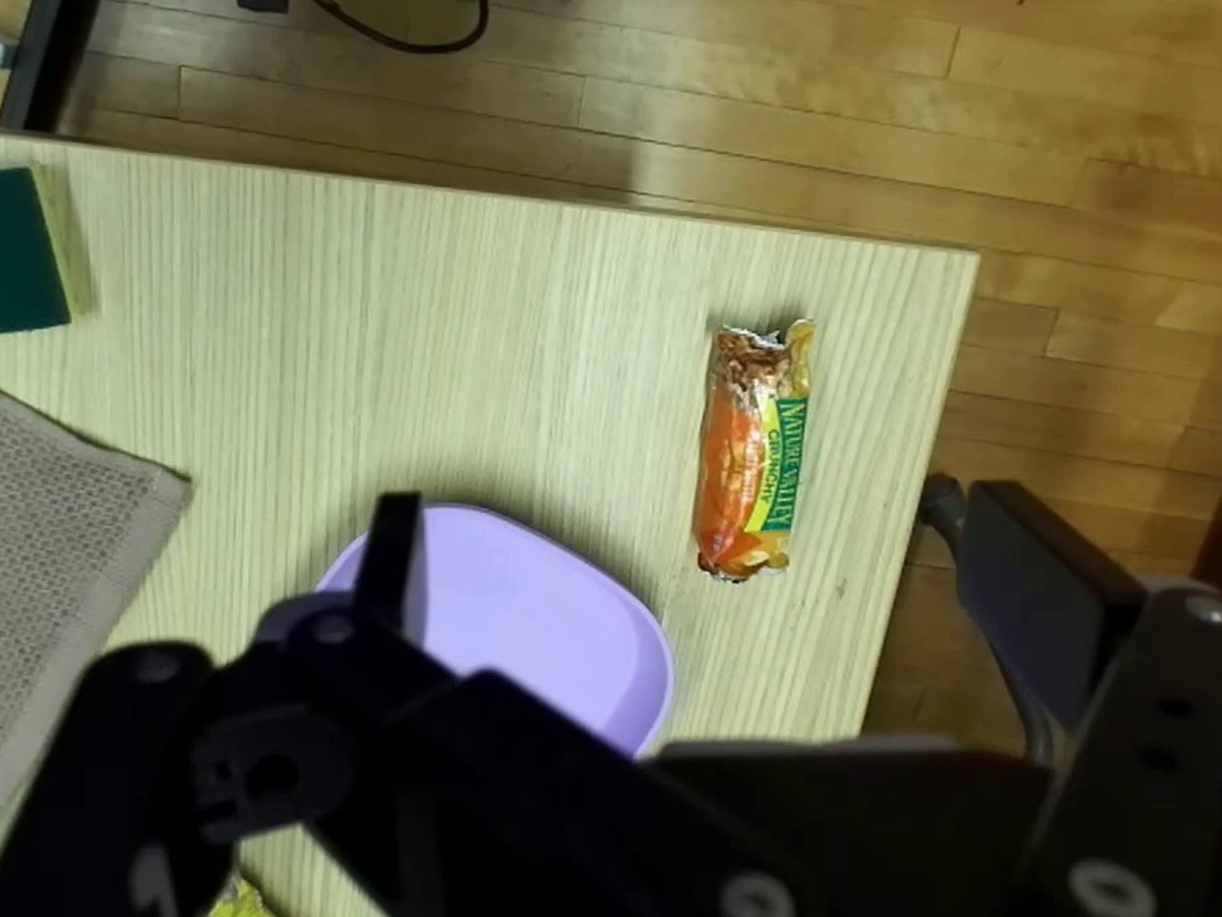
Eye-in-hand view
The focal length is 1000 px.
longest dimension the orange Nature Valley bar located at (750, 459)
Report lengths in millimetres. I make the orange Nature Valley bar located at (750, 459) about 122 millimetres.
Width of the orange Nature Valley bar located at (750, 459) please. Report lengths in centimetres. It's about 4.8 centimetres across.
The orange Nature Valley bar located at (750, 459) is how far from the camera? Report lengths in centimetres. I'd say 45.7 centimetres.
